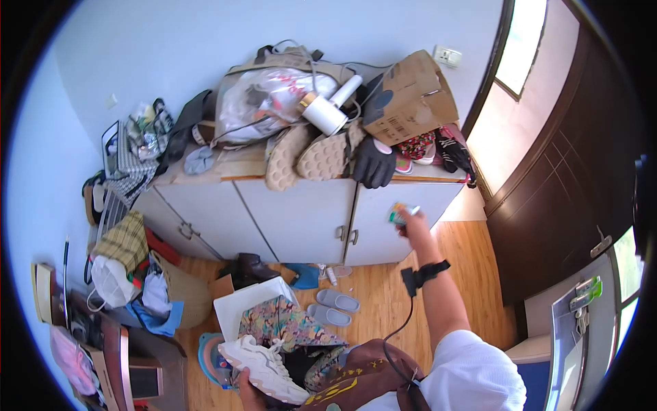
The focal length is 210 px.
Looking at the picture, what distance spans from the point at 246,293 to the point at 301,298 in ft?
1.310

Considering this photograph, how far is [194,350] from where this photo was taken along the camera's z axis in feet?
3.093

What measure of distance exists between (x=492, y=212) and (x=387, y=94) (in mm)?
1499

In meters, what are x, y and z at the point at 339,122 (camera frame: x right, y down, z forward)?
(0.027, -0.230, 0.538)

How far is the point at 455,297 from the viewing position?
0.328 meters

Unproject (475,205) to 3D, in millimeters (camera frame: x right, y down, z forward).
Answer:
(1262, -12, 1502)

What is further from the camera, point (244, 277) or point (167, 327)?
point (244, 277)

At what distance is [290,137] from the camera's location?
1.742 ft

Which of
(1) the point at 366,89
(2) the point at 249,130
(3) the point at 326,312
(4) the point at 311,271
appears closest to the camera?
(2) the point at 249,130

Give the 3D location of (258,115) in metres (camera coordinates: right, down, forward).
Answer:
(-0.195, -0.253, 0.514)

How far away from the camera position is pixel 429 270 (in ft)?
1.320

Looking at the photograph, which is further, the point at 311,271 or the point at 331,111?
the point at 311,271

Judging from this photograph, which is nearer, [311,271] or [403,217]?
[403,217]

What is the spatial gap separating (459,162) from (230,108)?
726 millimetres

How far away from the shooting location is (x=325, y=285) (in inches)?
48.41

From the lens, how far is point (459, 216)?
1459mm

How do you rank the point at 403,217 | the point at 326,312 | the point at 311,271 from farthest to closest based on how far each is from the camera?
the point at 311,271, the point at 326,312, the point at 403,217

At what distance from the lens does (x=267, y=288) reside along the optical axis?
0.913 m

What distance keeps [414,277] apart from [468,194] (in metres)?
1.584

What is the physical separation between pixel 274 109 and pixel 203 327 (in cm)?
132.7

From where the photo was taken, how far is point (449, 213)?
4.879 ft

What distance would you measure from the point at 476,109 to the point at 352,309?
1225 mm

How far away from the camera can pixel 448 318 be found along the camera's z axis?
1.028 ft
